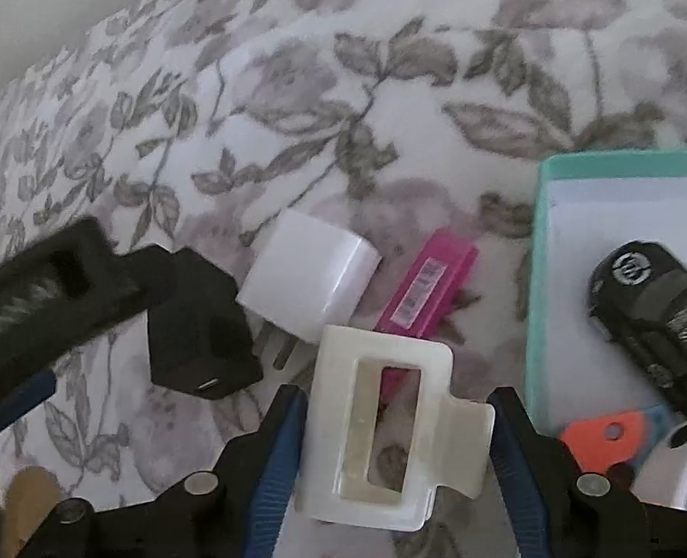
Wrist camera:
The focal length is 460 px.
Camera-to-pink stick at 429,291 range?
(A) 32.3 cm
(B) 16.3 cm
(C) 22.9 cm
B
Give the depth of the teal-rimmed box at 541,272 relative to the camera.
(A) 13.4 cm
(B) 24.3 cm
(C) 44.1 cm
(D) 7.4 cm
A
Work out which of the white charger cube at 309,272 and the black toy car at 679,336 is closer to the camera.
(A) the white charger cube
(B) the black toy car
B
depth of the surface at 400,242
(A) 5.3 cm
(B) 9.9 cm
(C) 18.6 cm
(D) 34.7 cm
C
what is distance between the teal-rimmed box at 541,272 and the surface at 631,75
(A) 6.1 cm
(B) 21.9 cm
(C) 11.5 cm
C
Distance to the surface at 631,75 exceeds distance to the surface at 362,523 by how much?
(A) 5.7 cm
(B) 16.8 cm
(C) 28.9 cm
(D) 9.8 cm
A
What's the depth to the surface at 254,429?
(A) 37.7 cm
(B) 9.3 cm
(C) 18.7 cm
C
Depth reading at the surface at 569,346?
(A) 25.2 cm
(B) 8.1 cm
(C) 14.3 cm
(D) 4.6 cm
C
